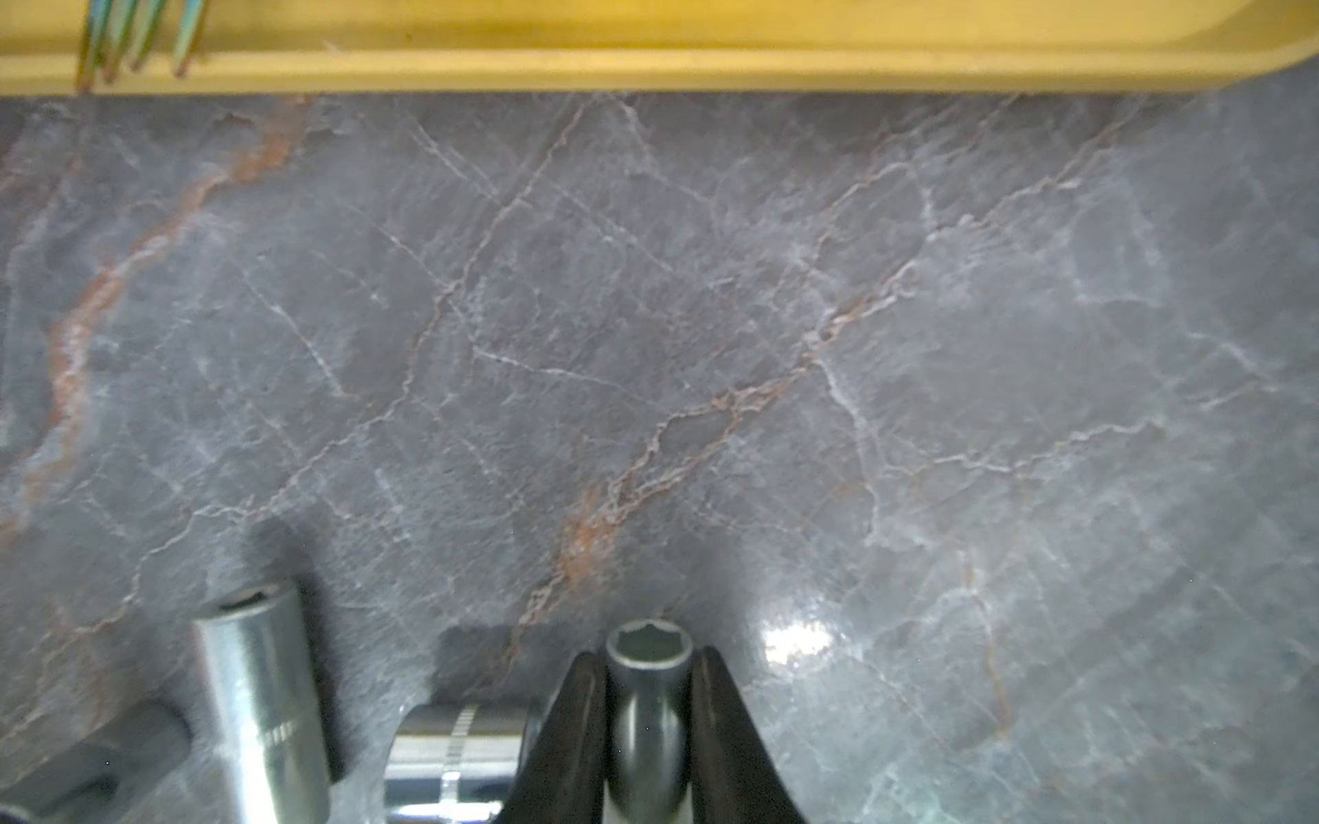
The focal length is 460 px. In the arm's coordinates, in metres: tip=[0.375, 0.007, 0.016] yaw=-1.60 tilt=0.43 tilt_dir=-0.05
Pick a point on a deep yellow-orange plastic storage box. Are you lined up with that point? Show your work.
Deep yellow-orange plastic storage box: pixel (272, 44)
Where the gripper would land: (648, 673)
Offset right in the image ≈ -0.071 m
Offset up in the image ≈ 0.114 m
Image right, in the arm's axes = (cos(yaw), sin(yaw)) = (cos(-1.60), sin(-1.60)) = (-0.029, -1.000)
Image up, in the arm's axes = (-sin(yaw), cos(yaw)) = (1.000, -0.029)
Move = offset right × image right + offset up × image up = -0.071 × (-0.029, -1.000) + 0.114 × (1.000, -0.029) = (0.116, 0.068) m
Goal = tip + move = (0.375, 0.007) + (0.116, 0.068) = (0.491, 0.075) m
Length of the move = √(0.116² + 0.068²) = 0.134 m
Lined up (within 0.02 m)? 0.134 ≥ 0.02, so no
